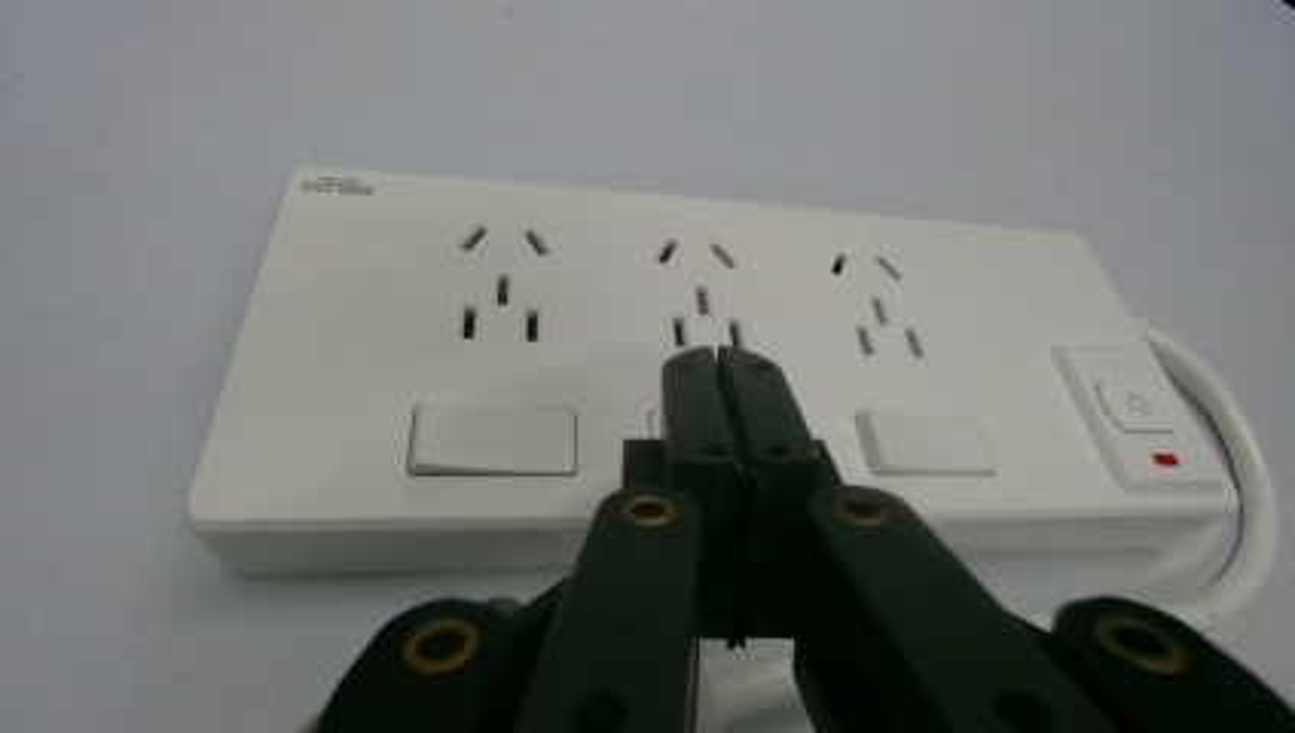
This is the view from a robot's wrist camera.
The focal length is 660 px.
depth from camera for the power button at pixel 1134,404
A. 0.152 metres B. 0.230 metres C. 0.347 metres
A. 0.152 metres

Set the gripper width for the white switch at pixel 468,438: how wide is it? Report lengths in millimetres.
13 millimetres

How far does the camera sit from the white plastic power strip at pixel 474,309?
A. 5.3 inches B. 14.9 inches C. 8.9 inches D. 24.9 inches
A. 5.3 inches

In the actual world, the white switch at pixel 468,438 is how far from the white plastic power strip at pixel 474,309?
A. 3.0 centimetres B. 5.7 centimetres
A. 3.0 centimetres

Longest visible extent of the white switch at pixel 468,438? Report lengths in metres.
0.028 metres

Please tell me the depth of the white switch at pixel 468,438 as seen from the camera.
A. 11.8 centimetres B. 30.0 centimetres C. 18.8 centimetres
A. 11.8 centimetres

